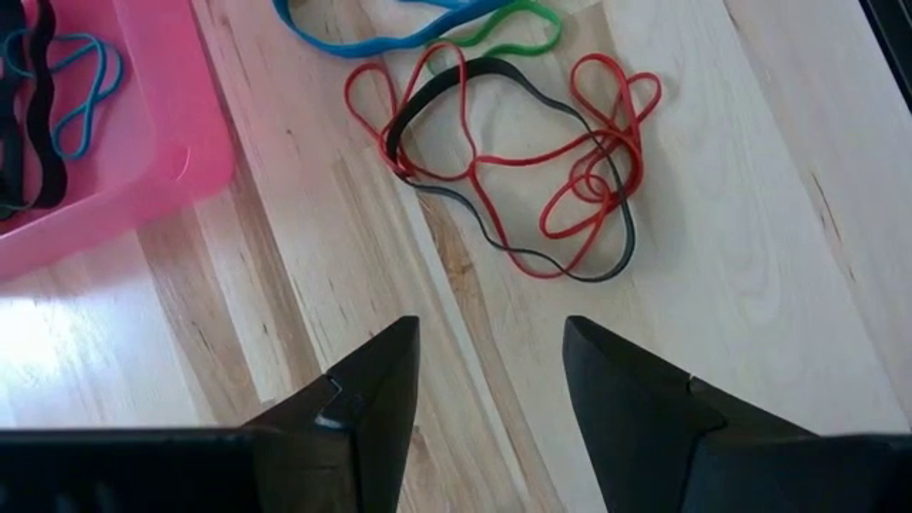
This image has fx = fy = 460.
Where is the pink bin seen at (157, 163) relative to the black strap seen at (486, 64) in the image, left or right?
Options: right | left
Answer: left
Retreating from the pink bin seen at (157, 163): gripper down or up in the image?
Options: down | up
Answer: down
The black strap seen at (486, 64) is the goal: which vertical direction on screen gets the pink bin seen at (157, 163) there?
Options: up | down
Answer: up
